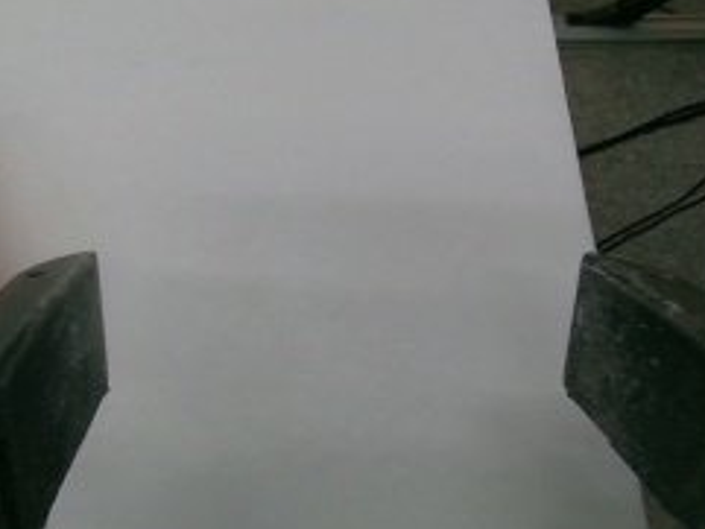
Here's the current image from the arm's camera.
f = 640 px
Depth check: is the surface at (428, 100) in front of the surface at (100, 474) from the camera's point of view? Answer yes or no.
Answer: no
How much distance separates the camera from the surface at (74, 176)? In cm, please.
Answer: 15.6
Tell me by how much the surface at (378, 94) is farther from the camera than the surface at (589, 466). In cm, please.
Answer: 5.6
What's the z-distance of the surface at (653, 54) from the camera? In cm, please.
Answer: 116.8
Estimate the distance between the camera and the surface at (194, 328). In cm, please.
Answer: 12.9
